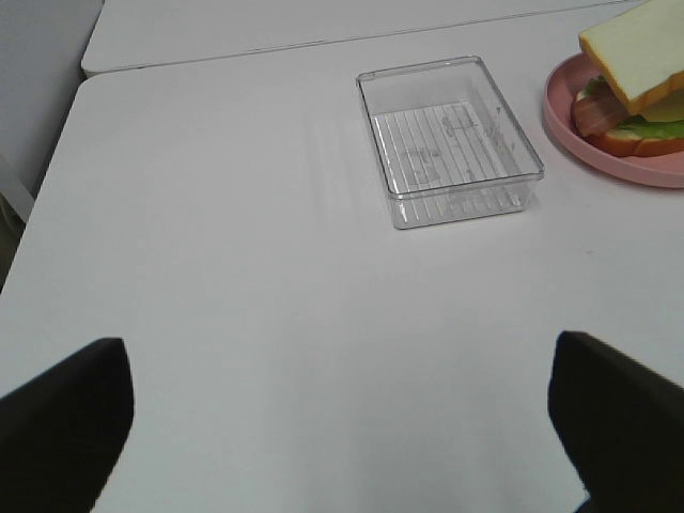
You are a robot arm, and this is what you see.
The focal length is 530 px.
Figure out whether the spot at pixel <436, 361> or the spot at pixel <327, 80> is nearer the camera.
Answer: The spot at pixel <436, 361>
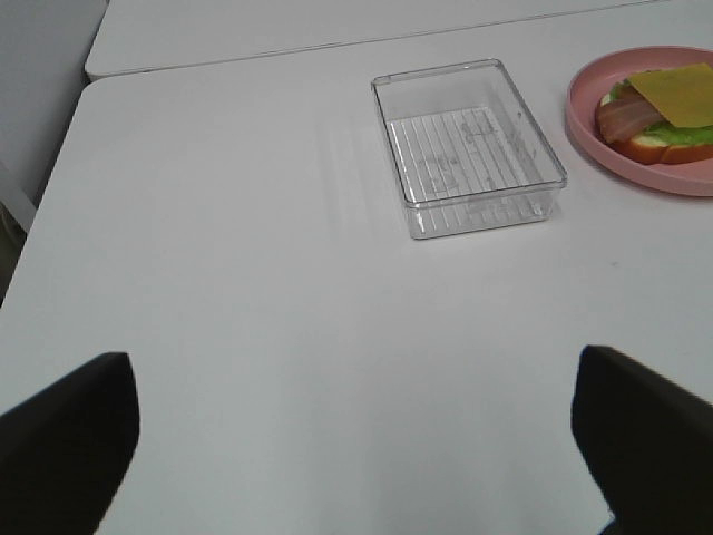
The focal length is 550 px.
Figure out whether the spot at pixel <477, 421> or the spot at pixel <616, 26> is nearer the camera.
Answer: The spot at pixel <477, 421>
